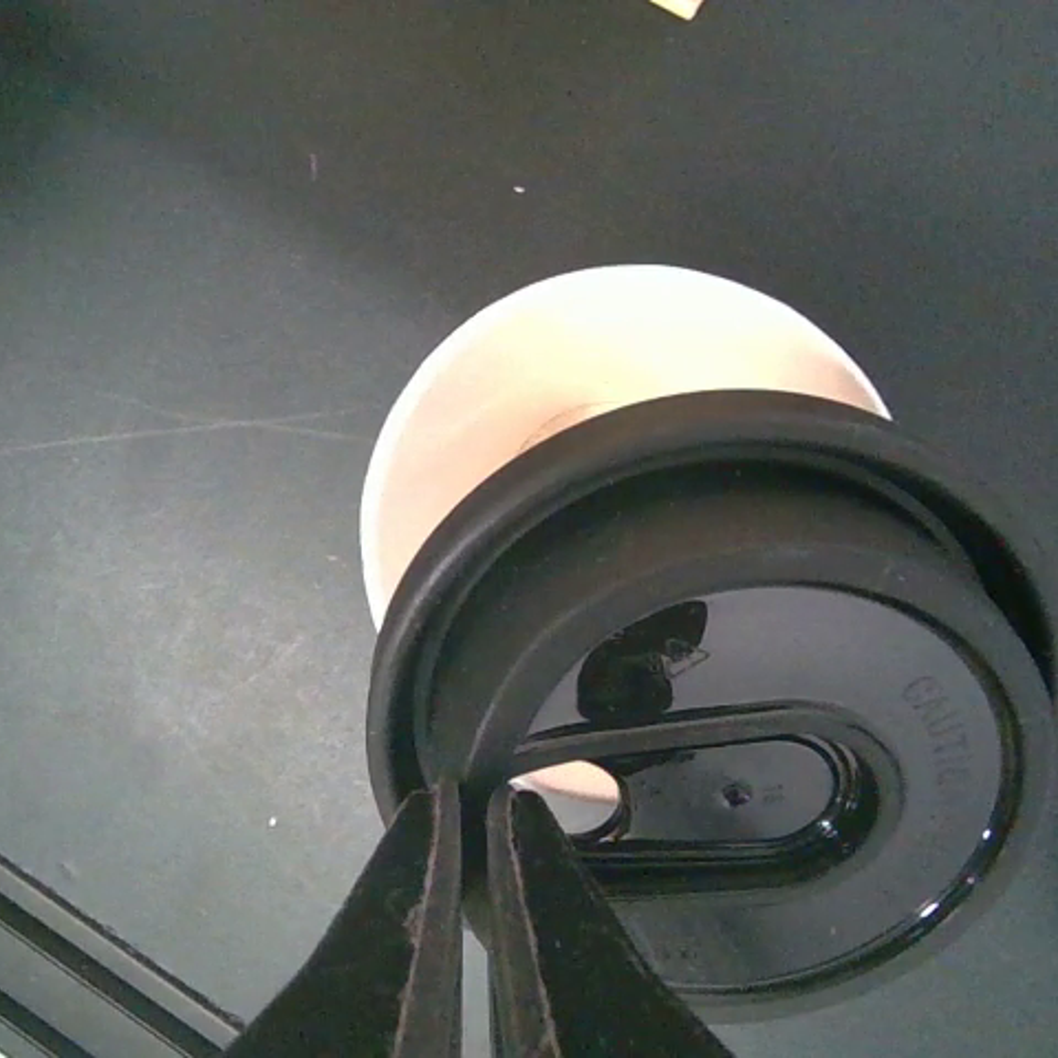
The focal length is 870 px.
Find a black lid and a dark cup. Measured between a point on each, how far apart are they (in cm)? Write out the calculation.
Black lid: at (746, 728), depth ≈ 9.4 cm
Dark cup: at (757, 530), depth ≈ 8.6 cm
Difference across the image ≈ 2.2 cm
Depth difference = 9.4 - 8.6 = 0.8 cm
Distance = sqrt(difference across the image^2 + depth difference^2) = sqrt(2.2^2 + 0.8^2) = 2.3 cm
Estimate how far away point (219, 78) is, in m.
0.252
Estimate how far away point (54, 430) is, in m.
0.269
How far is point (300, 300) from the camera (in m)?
0.254
